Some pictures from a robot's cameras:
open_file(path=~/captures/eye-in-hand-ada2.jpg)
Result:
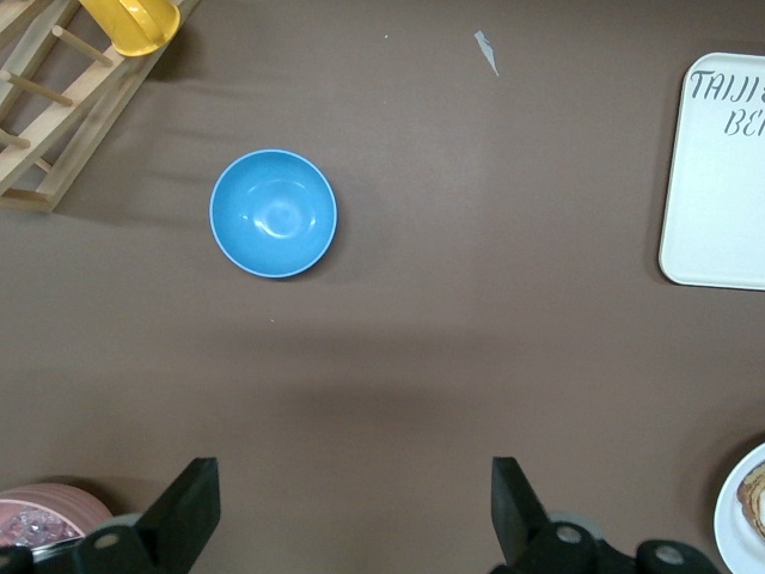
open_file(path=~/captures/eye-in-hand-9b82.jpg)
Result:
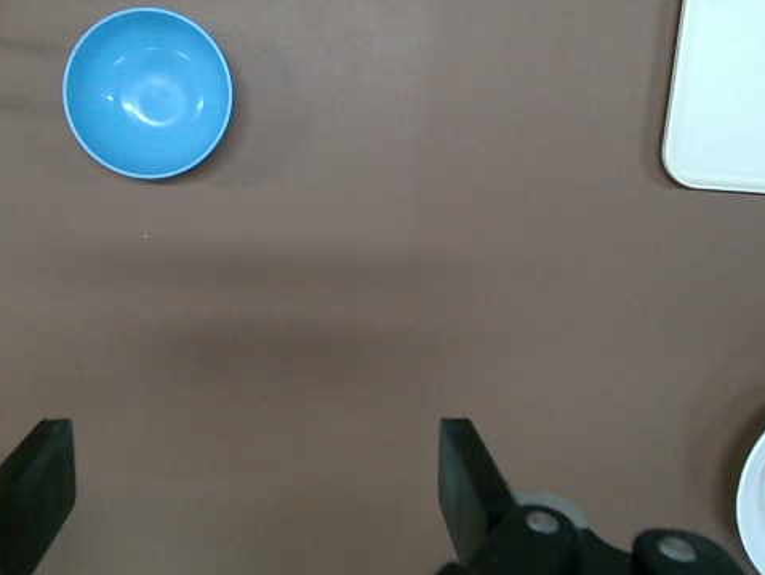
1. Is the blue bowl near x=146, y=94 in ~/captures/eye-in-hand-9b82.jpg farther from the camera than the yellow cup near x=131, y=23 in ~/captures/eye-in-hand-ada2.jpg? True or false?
true
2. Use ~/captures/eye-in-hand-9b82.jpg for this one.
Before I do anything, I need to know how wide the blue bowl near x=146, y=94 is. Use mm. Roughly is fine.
137
